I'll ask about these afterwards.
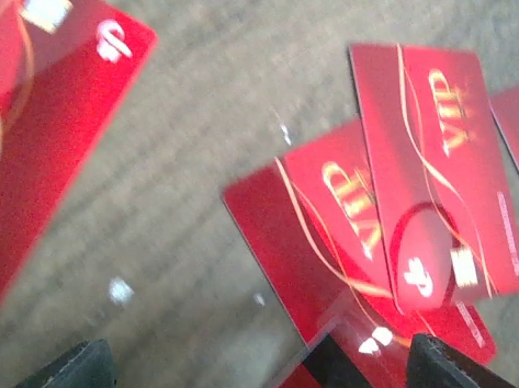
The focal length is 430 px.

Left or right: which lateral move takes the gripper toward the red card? right
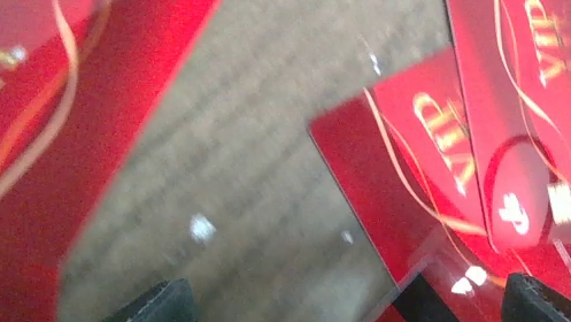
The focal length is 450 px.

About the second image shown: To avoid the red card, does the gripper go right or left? left
